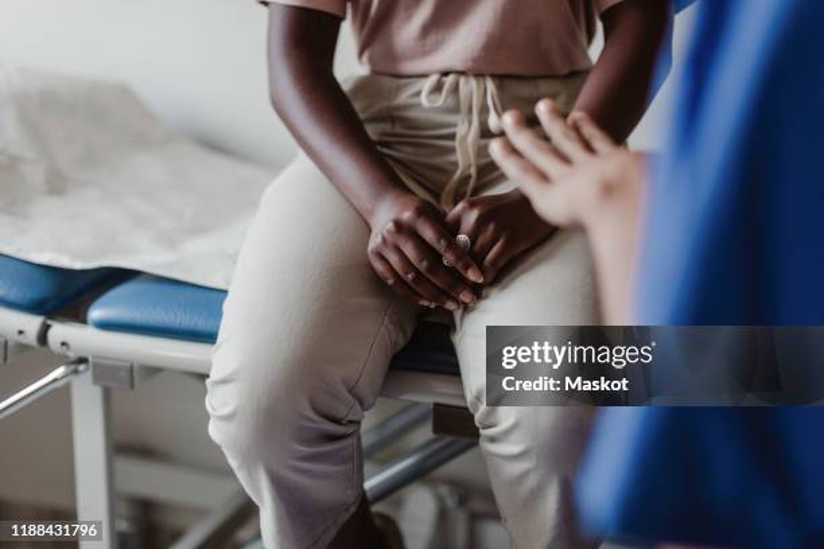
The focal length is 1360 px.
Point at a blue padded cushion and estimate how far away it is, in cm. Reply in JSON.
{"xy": [205, 320], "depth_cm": 222.3}
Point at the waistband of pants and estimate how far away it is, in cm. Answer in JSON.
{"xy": [477, 109], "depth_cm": 220.3}
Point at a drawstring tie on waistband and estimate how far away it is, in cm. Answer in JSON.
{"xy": [465, 121], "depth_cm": 220.0}
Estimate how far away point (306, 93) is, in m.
2.21
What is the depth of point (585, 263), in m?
2.01
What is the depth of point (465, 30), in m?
2.23
